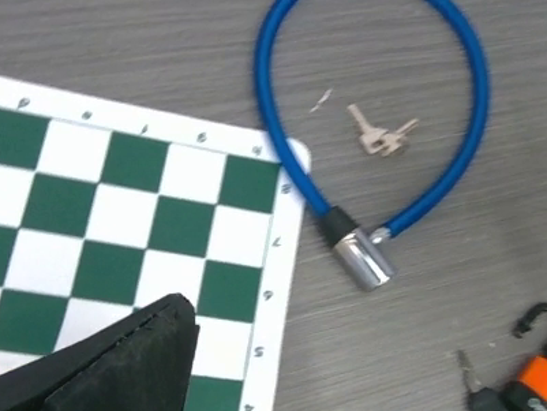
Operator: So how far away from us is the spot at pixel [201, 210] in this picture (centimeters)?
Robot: Approximately 40.7 centimeters
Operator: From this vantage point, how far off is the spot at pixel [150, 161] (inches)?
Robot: Approximately 16.3 inches
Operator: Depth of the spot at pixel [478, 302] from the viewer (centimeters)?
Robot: Approximately 40.5 centimeters
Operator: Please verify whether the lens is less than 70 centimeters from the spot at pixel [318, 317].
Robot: Yes
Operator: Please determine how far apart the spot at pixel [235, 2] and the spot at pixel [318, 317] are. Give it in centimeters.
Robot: Approximately 23.7 centimeters
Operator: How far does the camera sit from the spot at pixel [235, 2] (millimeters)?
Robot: Approximately 453 millimeters
